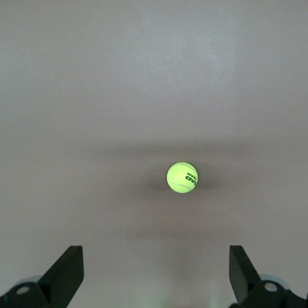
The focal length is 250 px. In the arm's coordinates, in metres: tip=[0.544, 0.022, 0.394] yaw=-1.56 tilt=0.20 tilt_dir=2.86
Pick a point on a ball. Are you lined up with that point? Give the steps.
Ball: pixel (182, 177)
Going straight down, the gripper lands at: (177, 139)
Gap right in the picture ≈ 0.010 m
Gap up in the picture ≈ -0.062 m
Picture right, in the arm's axes = (cos(yaw), sin(yaw)) = (cos(-1.56), sin(-1.56)) = (0.011, -1.000)
Picture up, in the arm's axes = (-sin(yaw), cos(yaw)) = (1.000, 0.011)
Move = gap right × picture right + gap up × picture up = 0.010 × (0.011, -1.000) + (-0.062) × (1.000, 0.011) = (-0.062, -0.011) m
Goal = tip + move = (0.544, 0.022) + (-0.062, -0.011) = (0.482, 0.011) m
Length of the move = √((-0.062)² + (-0.011)²) = 0.063 m
Lined up (within 0.02 m)? 0.063 ≥ 0.02, so no
